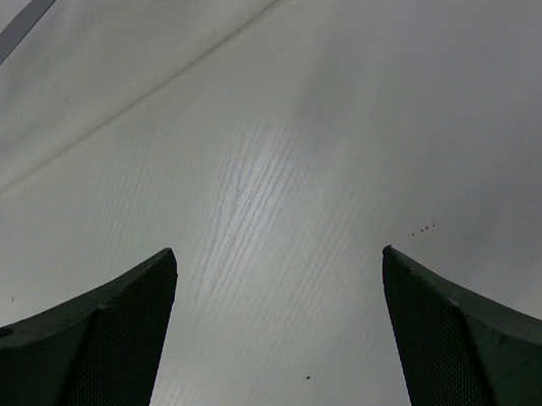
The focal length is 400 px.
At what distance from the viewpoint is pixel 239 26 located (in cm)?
25.9

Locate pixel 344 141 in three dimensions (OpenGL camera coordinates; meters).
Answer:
(0.044, 0.037, -0.242)

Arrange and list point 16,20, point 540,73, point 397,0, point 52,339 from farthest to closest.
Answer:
point 16,20
point 397,0
point 540,73
point 52,339

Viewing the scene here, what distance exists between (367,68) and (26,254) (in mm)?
312

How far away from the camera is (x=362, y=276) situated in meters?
0.24

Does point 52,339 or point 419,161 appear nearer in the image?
point 52,339

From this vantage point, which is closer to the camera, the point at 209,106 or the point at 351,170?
the point at 351,170

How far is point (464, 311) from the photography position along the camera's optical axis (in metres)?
0.09

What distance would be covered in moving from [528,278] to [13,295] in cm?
39.2

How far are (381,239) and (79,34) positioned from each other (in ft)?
0.88

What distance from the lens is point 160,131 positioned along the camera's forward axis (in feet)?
0.94

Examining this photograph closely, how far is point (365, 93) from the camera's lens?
0.23 metres

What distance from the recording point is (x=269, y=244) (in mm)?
264

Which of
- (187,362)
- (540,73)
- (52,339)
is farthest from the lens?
(187,362)

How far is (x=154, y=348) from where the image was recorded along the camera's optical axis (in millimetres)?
125

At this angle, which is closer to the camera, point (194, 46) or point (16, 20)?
point (194, 46)

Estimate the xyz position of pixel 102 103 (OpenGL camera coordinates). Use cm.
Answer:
(-12.6, 7.5, -30.3)

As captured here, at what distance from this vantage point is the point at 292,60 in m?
0.25

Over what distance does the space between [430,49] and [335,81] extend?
2.17 inches

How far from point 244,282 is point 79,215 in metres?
0.15

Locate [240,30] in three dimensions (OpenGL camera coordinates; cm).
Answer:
(-1.9, 11.2, -25.9)

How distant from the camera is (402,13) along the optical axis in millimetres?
224
